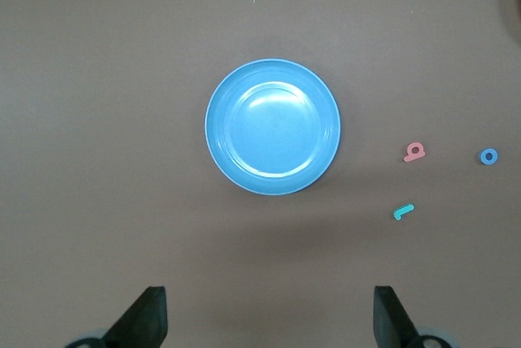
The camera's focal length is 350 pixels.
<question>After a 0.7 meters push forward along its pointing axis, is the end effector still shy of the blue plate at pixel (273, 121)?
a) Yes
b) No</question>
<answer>b</answer>
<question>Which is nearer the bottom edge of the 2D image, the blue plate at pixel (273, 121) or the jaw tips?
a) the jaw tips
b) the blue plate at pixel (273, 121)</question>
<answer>a</answer>
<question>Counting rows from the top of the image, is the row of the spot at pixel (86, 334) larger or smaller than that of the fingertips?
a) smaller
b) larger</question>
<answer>b</answer>
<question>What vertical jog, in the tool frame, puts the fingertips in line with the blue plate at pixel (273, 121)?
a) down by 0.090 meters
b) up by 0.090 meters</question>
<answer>b</answer>
